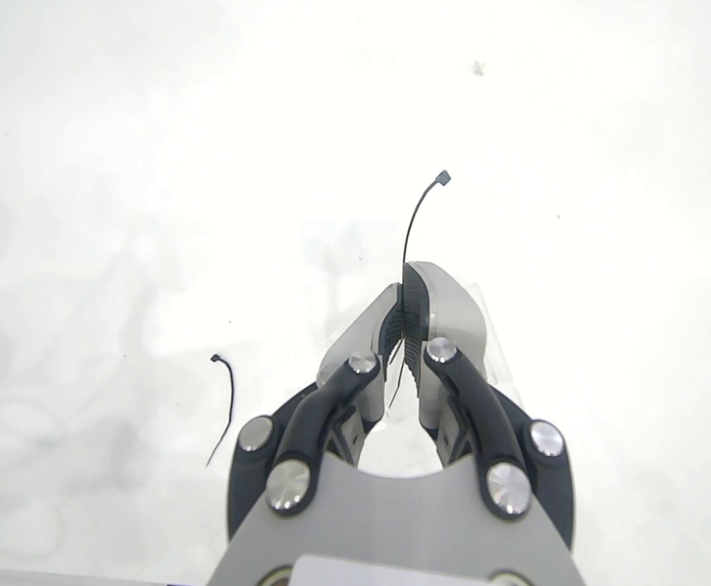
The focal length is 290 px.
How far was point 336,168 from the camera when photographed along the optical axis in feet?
0.613

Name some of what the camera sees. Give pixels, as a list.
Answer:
- thin black plastic zip tie [409, 225]

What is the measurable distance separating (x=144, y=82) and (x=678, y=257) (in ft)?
1.188

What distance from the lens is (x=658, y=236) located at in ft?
0.531

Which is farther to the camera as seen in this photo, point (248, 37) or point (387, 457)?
point (387, 457)

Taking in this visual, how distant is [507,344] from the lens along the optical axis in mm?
192

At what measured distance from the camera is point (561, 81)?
0.508 feet

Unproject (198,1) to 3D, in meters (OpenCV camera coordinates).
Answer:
(-0.090, -0.173, 0.181)

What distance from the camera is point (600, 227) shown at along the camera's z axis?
167mm

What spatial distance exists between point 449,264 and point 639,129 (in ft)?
0.483

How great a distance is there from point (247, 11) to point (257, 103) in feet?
0.165

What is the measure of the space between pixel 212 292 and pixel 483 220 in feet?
0.623

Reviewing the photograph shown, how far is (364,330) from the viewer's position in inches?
3.96

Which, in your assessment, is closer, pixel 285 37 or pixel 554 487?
pixel 554 487

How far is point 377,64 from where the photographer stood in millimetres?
171

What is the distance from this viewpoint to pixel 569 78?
154 mm

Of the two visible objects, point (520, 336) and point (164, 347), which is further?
point (164, 347)

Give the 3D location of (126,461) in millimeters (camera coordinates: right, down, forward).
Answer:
(-164, 124, 251)
